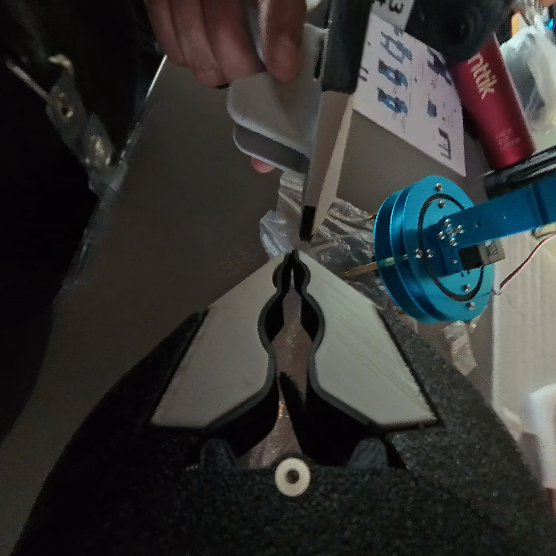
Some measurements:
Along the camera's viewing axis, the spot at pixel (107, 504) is 0.052 m out.
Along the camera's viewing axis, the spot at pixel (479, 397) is 0.066 m out.
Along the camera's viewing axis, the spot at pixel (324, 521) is 0.045 m out.
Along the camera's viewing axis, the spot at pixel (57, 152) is 0.148 m out.
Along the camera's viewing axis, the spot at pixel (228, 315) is 0.095 m out.
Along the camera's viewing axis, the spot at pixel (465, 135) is 0.436 m out.
